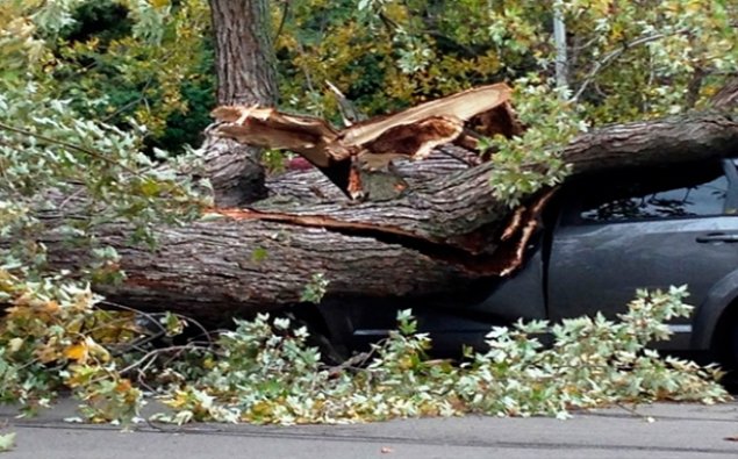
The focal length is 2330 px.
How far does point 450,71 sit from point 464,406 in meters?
9.91

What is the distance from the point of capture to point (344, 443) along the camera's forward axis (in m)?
11.1

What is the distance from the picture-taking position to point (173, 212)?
43.6ft

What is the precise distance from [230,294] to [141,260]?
667 millimetres

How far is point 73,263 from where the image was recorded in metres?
14.2

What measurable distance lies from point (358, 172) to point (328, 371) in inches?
70.2

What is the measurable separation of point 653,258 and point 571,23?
563 cm

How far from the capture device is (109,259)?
13.8m

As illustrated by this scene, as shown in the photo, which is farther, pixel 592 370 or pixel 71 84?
pixel 71 84

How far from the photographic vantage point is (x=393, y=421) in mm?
12359

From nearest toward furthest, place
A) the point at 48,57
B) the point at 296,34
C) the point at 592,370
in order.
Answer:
the point at 592,370 → the point at 48,57 → the point at 296,34

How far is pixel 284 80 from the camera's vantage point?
23687mm

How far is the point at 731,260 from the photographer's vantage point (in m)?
14.2

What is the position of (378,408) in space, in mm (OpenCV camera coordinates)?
(50, 967, 12570)

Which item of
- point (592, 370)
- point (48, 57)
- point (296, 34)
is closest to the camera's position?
point (592, 370)

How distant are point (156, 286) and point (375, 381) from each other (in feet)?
5.43

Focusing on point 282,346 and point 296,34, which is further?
point 296,34

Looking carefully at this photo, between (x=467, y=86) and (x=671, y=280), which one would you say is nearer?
(x=671, y=280)

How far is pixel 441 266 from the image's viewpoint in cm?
1543

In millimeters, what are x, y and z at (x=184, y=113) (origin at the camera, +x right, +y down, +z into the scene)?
(-2065, -1299, 26000)

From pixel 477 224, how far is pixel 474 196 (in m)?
0.25

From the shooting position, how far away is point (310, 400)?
12742mm

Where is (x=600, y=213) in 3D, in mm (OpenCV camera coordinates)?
(1518, -107, 15266)
